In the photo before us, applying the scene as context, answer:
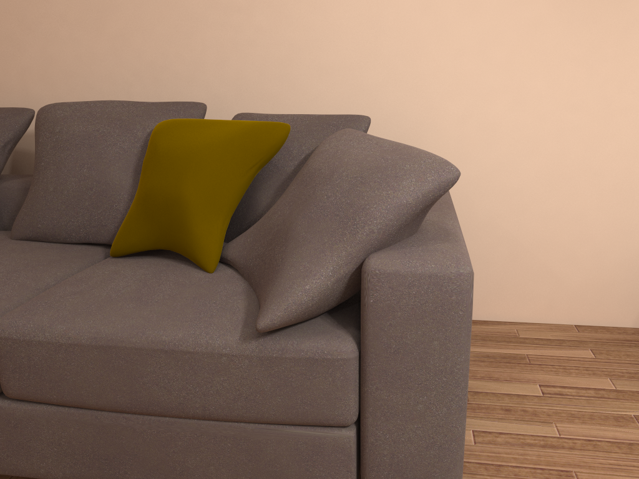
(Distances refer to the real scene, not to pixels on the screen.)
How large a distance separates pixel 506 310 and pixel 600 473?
1126 millimetres

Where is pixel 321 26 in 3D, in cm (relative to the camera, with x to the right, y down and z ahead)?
(1, -98, 254)

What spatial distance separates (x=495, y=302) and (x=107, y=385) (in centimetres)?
192

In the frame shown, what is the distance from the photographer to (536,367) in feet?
7.61

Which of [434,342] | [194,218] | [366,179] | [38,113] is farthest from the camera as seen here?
[38,113]

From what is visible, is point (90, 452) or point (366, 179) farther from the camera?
point (90, 452)

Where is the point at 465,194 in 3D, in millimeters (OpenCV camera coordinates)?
(693, -215, 2631)

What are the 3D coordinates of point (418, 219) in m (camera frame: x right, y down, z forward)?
(0.26, -0.05, 1.45)

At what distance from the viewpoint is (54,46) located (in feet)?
9.09

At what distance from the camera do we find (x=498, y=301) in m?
2.74

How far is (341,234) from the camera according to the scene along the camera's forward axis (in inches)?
53.1

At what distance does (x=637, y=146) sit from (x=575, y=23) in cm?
61

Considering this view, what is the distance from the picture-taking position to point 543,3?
7.75 ft

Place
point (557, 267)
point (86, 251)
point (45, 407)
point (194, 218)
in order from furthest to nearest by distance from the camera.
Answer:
point (557, 267) → point (86, 251) → point (194, 218) → point (45, 407)

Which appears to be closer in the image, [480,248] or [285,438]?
[285,438]

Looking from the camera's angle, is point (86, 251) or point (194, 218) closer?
point (194, 218)

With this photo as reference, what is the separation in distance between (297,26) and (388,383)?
5.95 feet

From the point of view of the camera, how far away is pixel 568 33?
2.38 m

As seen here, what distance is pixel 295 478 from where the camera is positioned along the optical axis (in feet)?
4.83

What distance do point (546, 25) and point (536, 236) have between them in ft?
3.10

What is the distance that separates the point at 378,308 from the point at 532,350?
145 centimetres

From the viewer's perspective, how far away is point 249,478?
1.50 meters

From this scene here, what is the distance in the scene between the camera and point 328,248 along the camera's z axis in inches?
53.3
